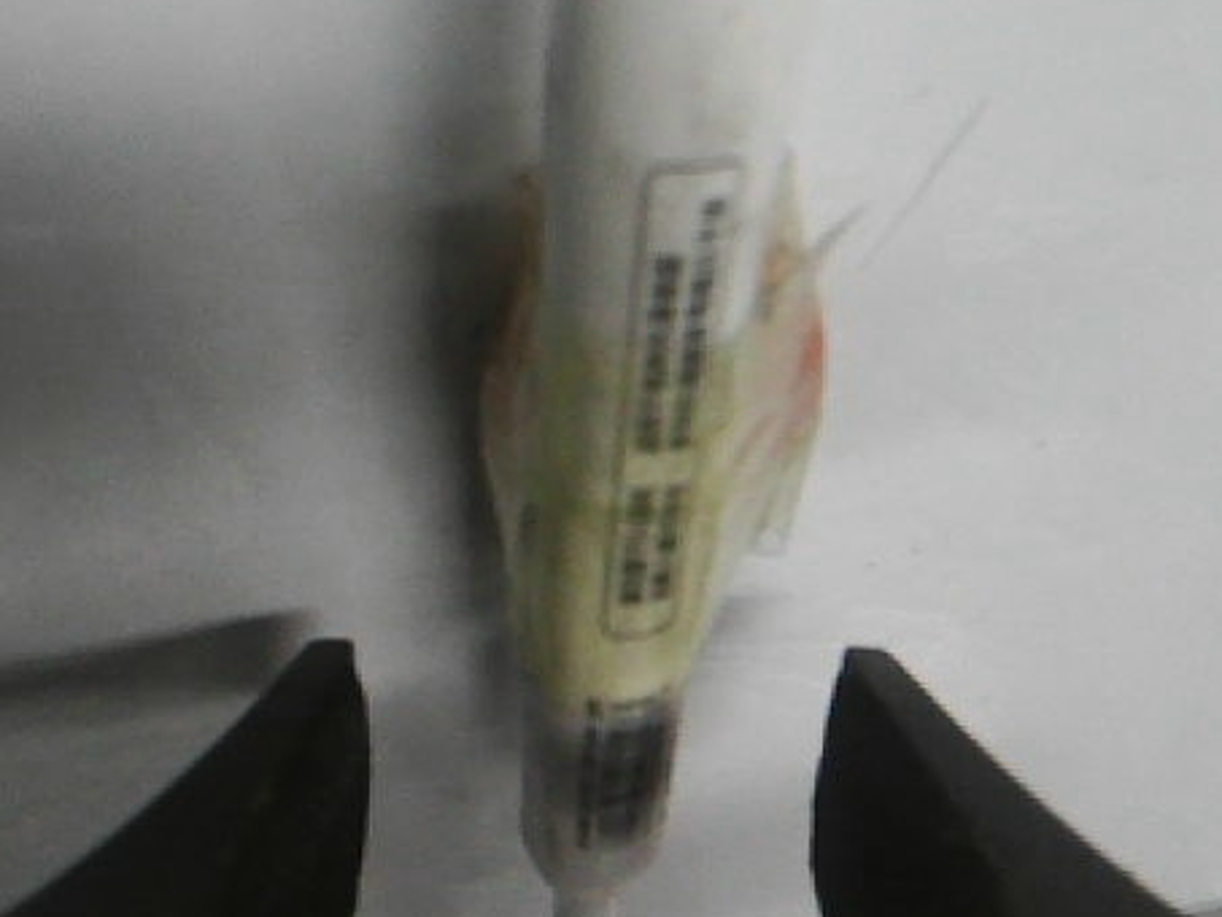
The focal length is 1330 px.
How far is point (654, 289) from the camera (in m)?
0.088
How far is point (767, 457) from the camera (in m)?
0.112
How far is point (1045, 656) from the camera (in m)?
0.152
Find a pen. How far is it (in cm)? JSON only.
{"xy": [654, 373], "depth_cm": 9.2}
